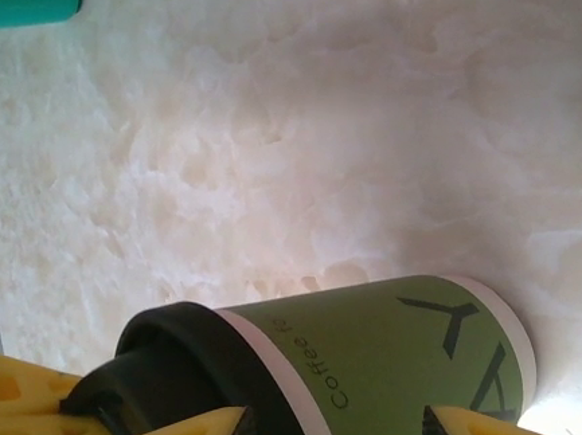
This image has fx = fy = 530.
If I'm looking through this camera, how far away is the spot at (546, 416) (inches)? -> 6.7 inches, roughly.
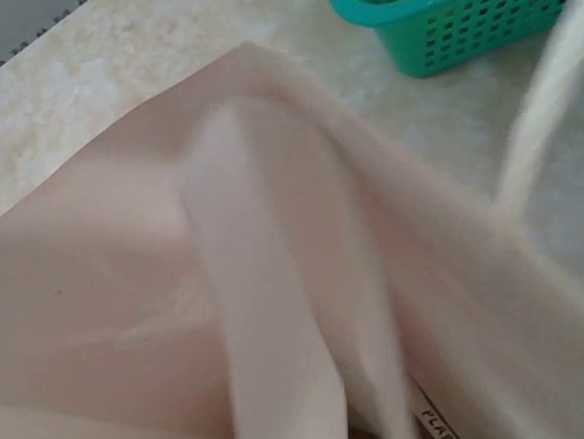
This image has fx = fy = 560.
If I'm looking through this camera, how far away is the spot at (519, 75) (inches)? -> 15.7 inches, roughly.
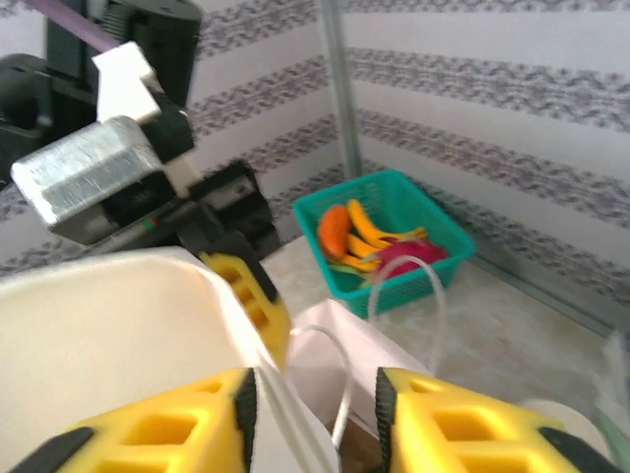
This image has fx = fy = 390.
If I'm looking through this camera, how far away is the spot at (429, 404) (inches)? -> 2.8 inches, roughly.
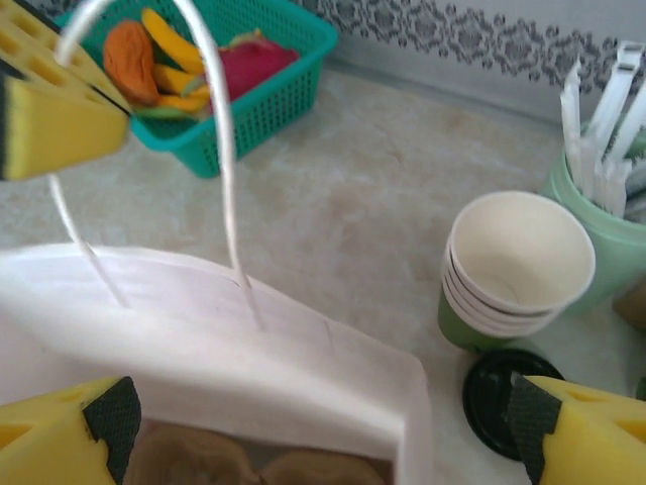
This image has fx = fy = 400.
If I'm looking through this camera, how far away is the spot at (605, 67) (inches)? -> 17.5 inches, roughly.
